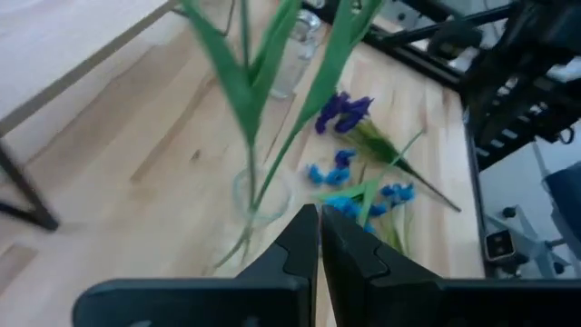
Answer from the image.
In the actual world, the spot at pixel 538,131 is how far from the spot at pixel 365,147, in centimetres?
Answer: 41.9 cm
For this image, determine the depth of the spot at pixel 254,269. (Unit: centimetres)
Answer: 6.2 cm
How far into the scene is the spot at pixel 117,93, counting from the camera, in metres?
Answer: 0.351 m
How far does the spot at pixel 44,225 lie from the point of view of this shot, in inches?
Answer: 10.4 in
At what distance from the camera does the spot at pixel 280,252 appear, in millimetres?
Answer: 69 mm
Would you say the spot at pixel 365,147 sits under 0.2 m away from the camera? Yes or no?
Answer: no
